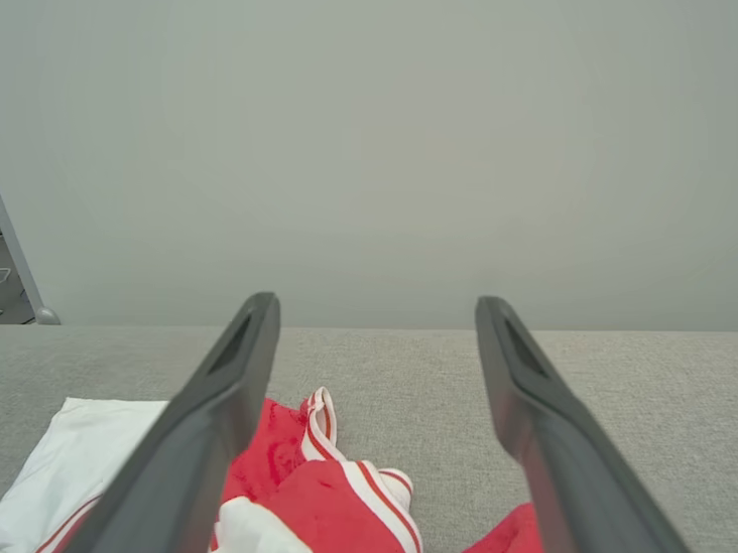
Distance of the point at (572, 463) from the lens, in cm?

~7.1 centimetres

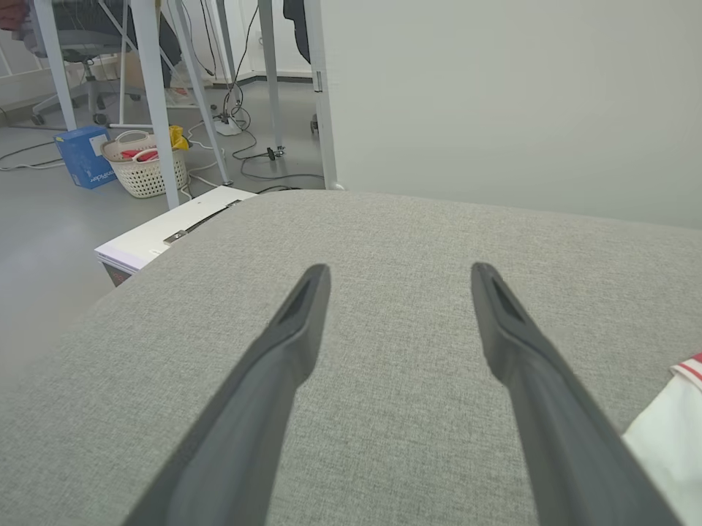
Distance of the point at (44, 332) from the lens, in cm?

~84.1 centimetres

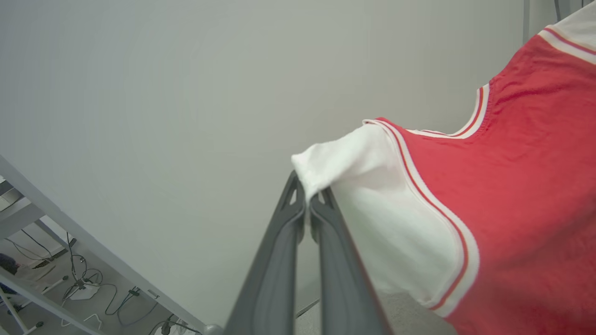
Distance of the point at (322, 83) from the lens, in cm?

~46.8 centimetres

